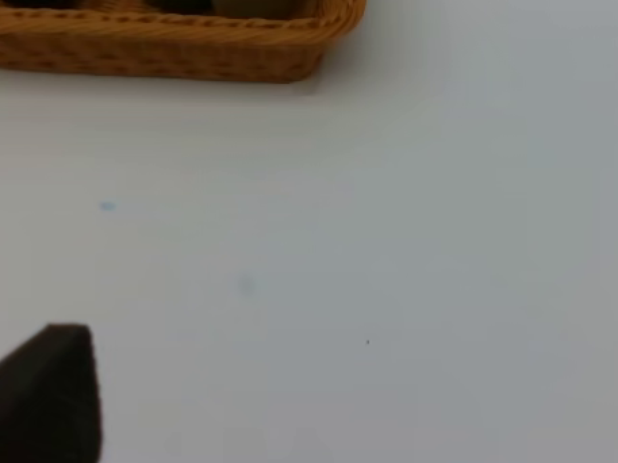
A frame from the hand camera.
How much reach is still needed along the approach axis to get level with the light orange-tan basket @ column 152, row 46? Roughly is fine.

Still 40 cm.

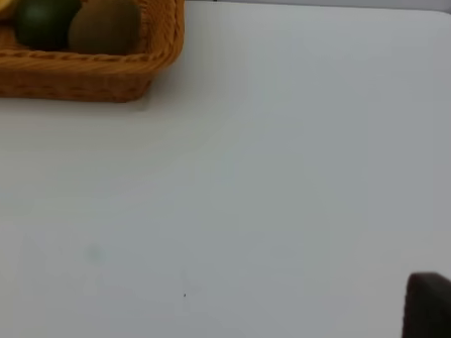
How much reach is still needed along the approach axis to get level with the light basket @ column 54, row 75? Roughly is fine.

Still 39 cm.

